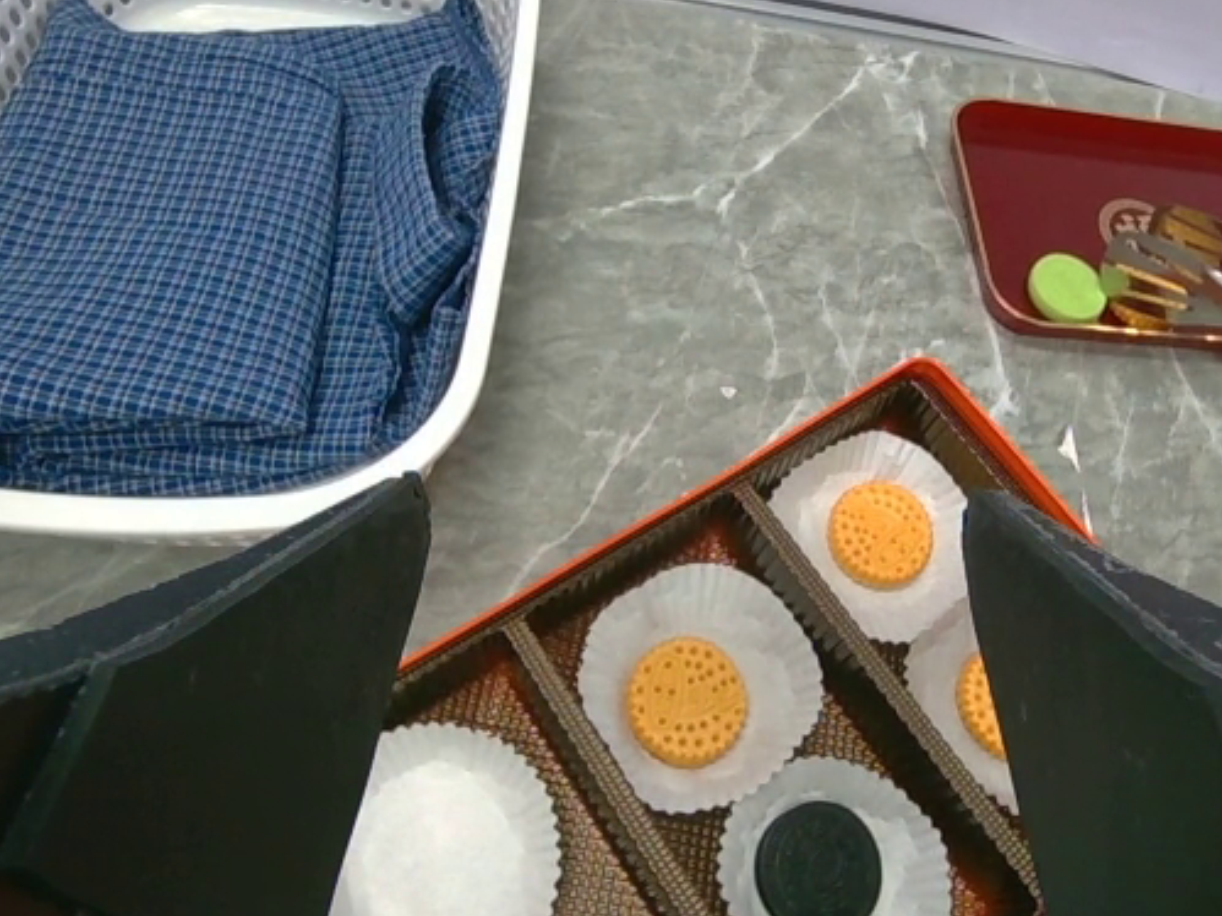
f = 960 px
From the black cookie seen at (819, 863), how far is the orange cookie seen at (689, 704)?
75 millimeters
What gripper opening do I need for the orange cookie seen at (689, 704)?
48 millimeters
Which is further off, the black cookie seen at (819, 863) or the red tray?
The red tray
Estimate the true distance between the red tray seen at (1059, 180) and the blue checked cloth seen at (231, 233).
451 millimeters
